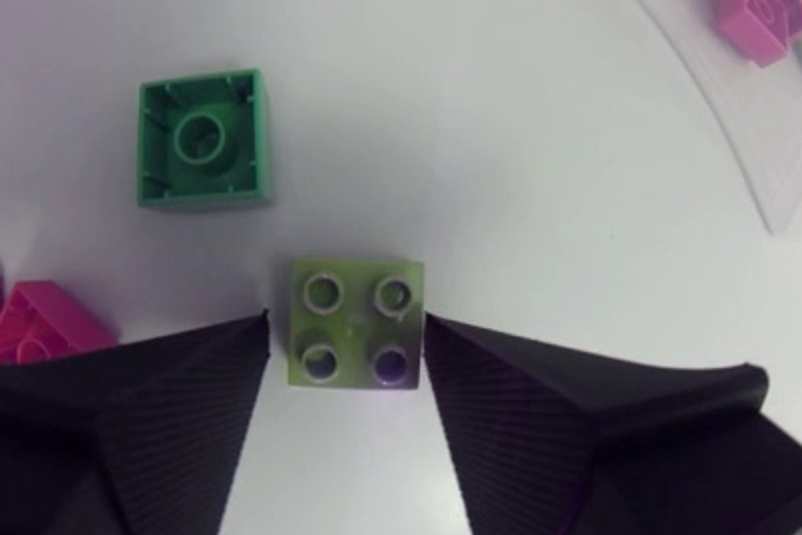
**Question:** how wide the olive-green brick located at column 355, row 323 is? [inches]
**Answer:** It measures about 1.2 inches.

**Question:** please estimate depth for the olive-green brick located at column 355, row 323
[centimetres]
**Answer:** I'd say 10.2 centimetres.

